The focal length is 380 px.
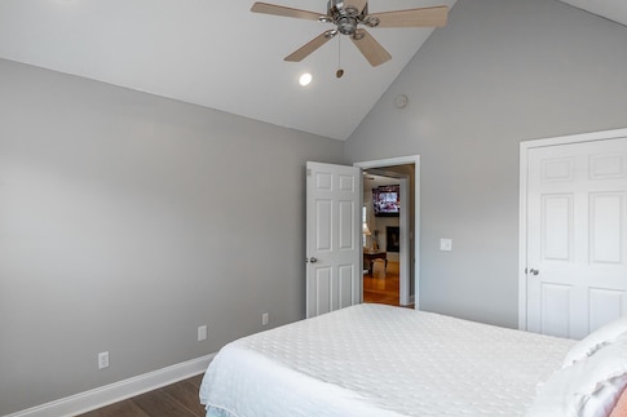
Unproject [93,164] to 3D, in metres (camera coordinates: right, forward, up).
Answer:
(-1.60, 2.78, 0.32)

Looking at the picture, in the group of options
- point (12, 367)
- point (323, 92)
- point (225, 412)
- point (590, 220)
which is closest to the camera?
point (225, 412)

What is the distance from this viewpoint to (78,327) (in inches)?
106

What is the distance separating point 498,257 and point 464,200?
63 centimetres

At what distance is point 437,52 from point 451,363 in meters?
3.24

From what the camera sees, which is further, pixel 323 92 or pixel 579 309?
pixel 323 92

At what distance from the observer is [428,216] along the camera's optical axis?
3979 mm

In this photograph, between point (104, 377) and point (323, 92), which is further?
point (323, 92)

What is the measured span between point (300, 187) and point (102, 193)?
204cm

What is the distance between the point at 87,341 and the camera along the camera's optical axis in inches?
107

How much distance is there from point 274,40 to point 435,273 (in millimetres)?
2712

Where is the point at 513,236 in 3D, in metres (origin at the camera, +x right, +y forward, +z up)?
(1.84, 3.42, -0.27)

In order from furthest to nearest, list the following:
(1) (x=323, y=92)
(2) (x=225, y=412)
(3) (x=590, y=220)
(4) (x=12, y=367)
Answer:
(1) (x=323, y=92) > (3) (x=590, y=220) > (4) (x=12, y=367) > (2) (x=225, y=412)

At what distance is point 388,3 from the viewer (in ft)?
11.0

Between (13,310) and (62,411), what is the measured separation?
788mm

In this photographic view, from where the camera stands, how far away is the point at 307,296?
412cm

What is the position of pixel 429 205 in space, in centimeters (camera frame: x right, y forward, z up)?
(124, 397, 2)

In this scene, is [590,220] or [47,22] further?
[590,220]

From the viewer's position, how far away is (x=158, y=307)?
122 inches

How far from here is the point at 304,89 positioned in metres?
3.80

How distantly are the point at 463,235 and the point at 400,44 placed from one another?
2037 mm

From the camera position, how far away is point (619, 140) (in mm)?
2922

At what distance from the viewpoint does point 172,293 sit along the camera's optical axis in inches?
126
